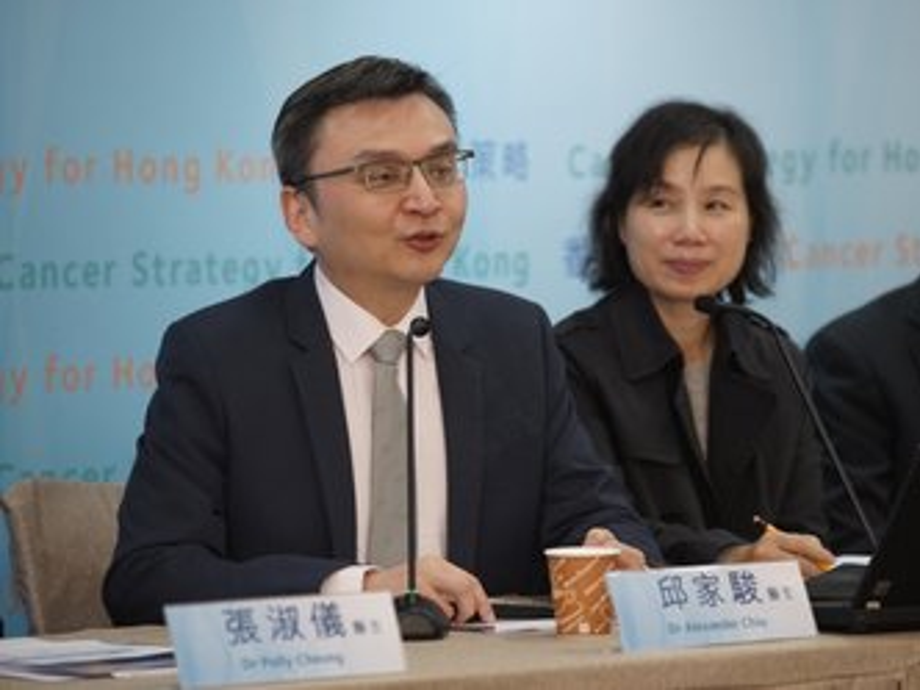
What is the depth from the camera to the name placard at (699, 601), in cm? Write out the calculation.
Opposite edges: (614, 613), (809, 598)
True size across the view ~ 20.0 cm
Size in the image = sqrt((809 - 614)**2 + (613 - 598)**2) = 196 px
Focal length ~ 6150 px
Depth = focal length * true size / size in the image = 6150 * 20.0 / 196 = 627.6 cm
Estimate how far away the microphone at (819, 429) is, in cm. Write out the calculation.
Opposite edges: (698, 298), (877, 547)
True size across the view ~ 34.1 cm
Size in the image = sqrt((877 - 698)**2 + (547 - 298)**2) = 307 px
Depth = focal length * true size / size in the image = 6150 * 34.1 / 307 = 683.1 cm
